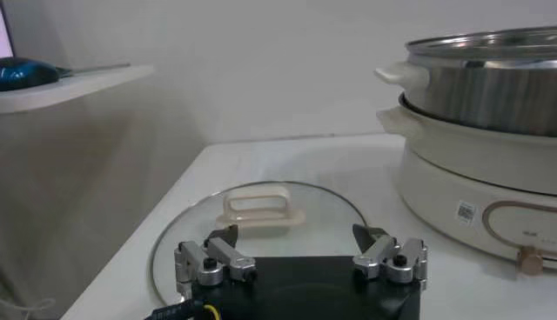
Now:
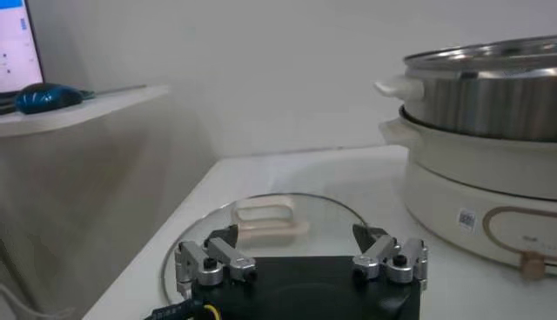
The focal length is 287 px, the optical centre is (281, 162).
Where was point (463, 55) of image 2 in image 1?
[468, 42]
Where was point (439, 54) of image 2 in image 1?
[443, 41]
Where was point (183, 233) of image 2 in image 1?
[172, 221]
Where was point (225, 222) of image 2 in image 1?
[218, 210]
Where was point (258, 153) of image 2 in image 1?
[249, 139]
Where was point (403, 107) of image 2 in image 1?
[403, 95]
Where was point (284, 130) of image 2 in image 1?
[275, 116]
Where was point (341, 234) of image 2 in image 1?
[337, 225]
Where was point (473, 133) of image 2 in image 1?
[480, 125]
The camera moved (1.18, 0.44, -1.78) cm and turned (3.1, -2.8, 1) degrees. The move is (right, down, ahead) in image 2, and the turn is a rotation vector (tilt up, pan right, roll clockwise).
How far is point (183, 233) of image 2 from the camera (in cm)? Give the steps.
Match in image 1: (172, 221)
Lens distortion: small
With the camera's turn undone = (172, 221) rotated by (-3.1, 2.8, -1) degrees = (188, 238)
Parallax in x = 188 - 183 = 5 px, too small to triangulate
Estimated depth ≈ 45.1 cm
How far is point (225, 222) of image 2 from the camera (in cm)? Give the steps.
Match in image 1: (218, 210)
Lens distortion: small
With the camera's turn undone = (218, 210) rotated by (-3.1, 2.8, -1) degrees = (233, 227)
Parallax in x = 233 - 225 = 8 px, too small to triangulate
Estimated depth ≈ 46.7 cm
